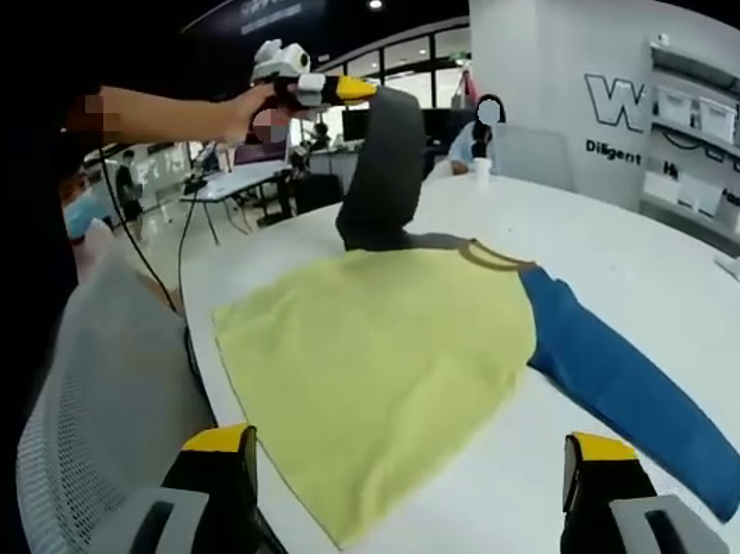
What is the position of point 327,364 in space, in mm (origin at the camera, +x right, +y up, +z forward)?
(-44, -88, 288)

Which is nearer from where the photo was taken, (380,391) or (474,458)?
(474,458)

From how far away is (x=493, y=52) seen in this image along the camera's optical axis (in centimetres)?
201.4

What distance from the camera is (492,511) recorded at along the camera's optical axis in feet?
0.455

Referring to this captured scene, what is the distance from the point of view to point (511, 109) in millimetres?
2200

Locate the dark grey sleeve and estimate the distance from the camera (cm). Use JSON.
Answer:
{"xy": [386, 159], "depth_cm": 35.8}

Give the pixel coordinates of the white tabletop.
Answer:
[668, 299]

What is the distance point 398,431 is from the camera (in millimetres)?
210

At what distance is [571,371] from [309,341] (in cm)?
28.1

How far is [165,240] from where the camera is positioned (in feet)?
11.100

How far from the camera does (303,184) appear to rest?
2.799 metres

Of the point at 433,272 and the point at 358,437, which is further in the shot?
the point at 433,272

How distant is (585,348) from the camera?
9.88 inches

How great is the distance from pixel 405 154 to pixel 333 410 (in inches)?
12.20

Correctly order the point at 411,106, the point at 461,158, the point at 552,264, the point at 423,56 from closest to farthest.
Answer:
the point at 411,106 < the point at 552,264 < the point at 461,158 < the point at 423,56

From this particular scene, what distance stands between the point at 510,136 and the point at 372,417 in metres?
1.354

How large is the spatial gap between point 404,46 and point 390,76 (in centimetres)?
55.4

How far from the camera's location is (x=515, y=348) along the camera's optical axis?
26.9 cm

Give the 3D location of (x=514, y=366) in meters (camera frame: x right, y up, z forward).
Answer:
(0.137, -0.085, 0.249)
